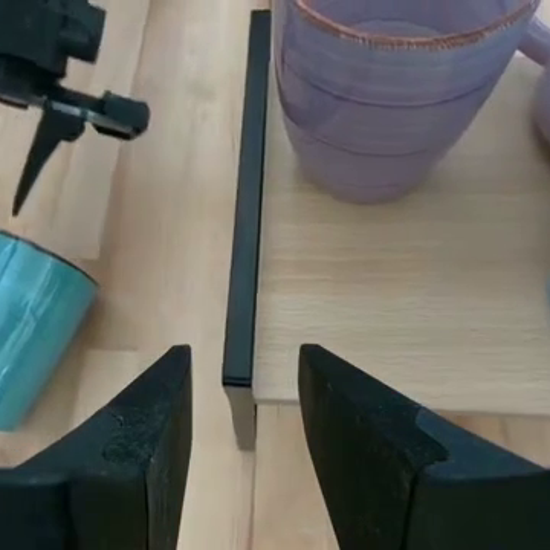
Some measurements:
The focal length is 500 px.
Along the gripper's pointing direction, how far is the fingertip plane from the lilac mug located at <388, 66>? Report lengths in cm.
Approximately 8.1cm
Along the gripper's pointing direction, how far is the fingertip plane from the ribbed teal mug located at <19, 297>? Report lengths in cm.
Approximately 19.3cm
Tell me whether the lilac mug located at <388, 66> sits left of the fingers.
No
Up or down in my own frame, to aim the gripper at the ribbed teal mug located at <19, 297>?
Down
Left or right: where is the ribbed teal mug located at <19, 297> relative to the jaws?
Left
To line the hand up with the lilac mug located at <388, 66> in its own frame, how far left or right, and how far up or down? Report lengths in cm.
Right by 5.0cm, then up by 6.4cm
